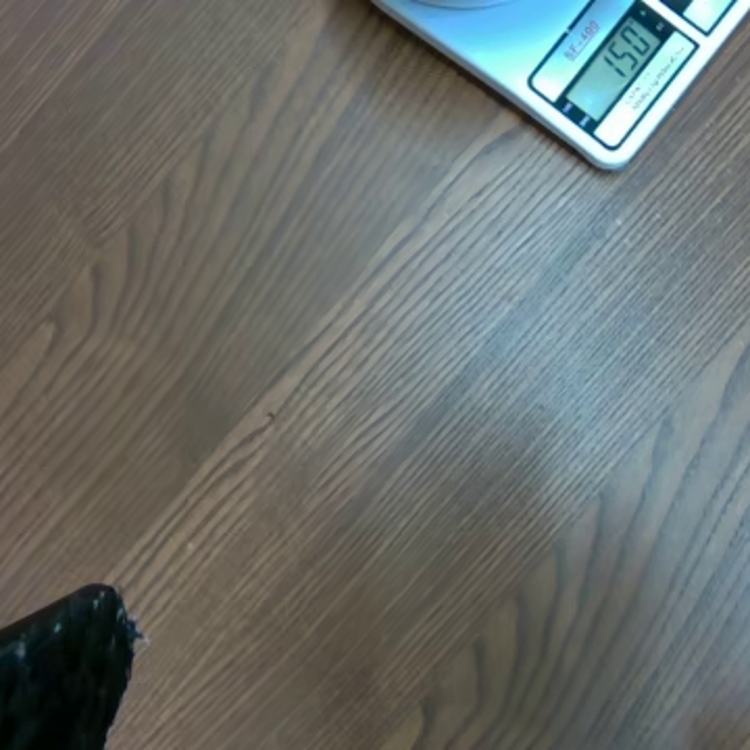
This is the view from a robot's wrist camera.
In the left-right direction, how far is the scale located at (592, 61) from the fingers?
Right 7 centimetres
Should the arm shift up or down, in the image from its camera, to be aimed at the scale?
Up
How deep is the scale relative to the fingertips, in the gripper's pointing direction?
29 centimetres
